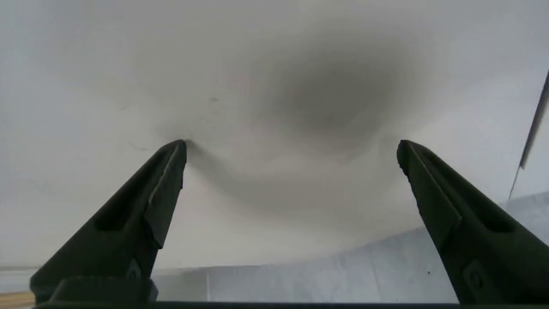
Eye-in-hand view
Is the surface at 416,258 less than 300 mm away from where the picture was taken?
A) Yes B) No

B

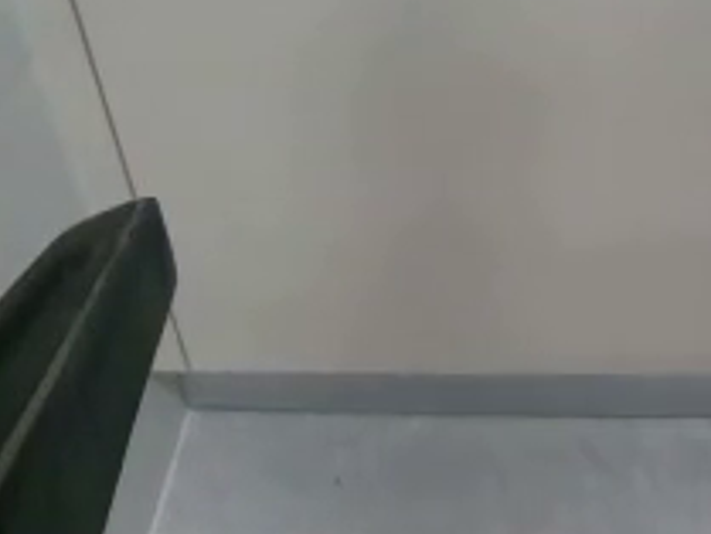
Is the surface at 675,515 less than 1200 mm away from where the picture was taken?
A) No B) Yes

B

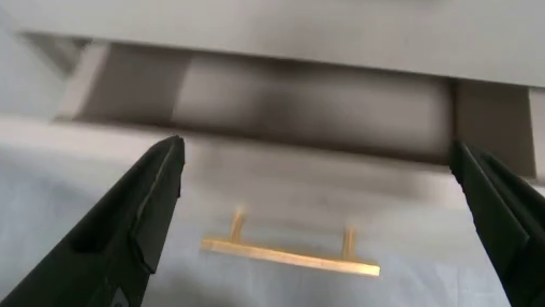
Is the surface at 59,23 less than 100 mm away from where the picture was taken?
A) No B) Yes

A

